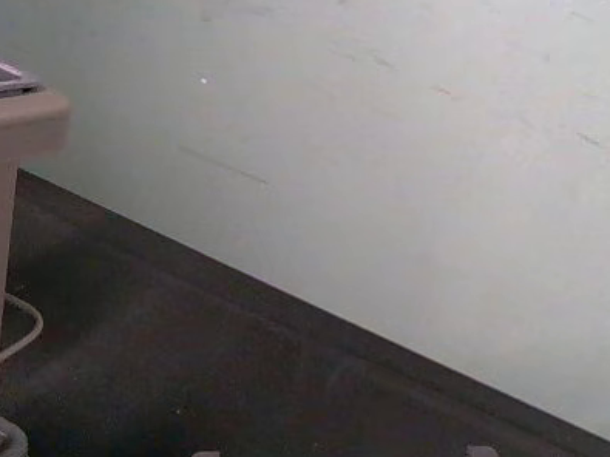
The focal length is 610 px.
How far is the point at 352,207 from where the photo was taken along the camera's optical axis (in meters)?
0.720

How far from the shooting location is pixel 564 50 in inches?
23.58

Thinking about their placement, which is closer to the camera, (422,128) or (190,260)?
(190,260)

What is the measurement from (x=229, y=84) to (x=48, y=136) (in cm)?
56.9

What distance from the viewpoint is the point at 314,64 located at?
2.225 feet

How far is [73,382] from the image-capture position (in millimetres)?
301

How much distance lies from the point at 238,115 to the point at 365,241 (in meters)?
0.213

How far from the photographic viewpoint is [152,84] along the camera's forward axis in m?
0.746

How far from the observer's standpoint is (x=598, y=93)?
602 millimetres

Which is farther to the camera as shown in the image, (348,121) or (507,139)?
(348,121)

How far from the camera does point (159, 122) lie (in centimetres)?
76.1

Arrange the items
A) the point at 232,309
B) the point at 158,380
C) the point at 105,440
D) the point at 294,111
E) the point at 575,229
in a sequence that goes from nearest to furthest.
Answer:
the point at 105,440 → the point at 158,380 → the point at 232,309 → the point at 575,229 → the point at 294,111

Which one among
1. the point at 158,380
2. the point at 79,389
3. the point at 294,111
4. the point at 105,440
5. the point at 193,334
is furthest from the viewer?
the point at 294,111

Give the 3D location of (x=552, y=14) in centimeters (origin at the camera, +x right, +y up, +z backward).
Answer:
(23.9, 20.7, -59.2)

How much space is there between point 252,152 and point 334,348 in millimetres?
388

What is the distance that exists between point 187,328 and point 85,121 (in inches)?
20.33

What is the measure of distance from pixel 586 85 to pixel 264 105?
0.342 m

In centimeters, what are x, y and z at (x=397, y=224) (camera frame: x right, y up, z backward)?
(10.8, 0.4, -71.0)

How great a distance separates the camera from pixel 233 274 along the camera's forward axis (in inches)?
17.22

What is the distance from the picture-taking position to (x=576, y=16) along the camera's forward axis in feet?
1.922

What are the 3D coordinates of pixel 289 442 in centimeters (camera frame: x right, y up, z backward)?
(-0.8, -11.1, -31.1)

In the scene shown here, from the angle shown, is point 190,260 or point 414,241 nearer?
point 190,260

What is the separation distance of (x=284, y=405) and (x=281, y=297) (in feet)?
0.339
